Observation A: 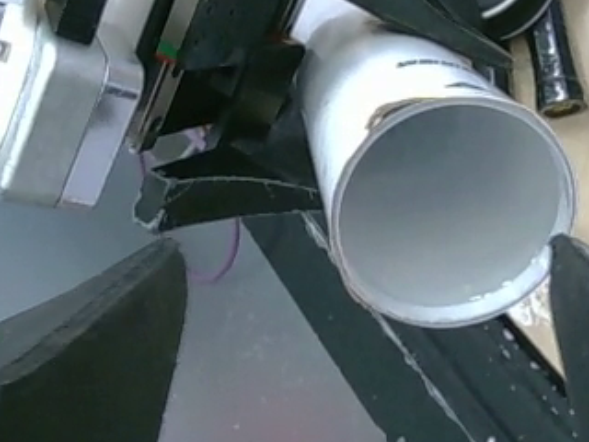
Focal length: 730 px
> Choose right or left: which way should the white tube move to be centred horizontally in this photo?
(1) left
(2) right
1
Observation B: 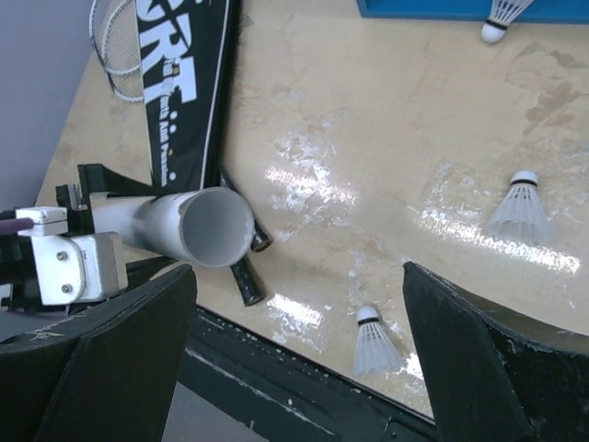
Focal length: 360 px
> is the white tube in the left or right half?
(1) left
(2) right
1
